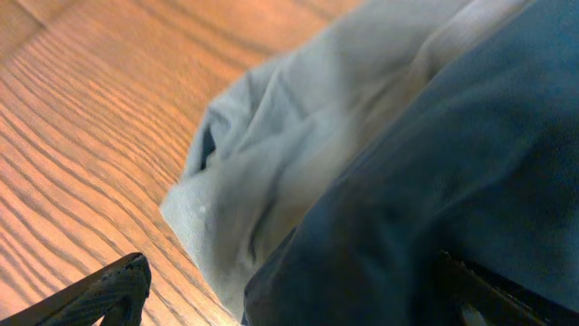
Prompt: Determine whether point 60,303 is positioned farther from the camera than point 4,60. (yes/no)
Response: No.

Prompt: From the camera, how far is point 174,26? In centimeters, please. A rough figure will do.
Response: Maybe 23cm.

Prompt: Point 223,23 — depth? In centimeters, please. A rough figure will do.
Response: I'd estimate 23cm.

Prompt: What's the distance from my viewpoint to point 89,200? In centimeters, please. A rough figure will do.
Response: 18cm from the camera.

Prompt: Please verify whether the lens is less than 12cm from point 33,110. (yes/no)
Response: No.

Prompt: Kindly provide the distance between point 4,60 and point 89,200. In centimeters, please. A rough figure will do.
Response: My estimate is 14cm.

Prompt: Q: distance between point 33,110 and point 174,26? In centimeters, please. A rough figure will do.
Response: Looks like 12cm.

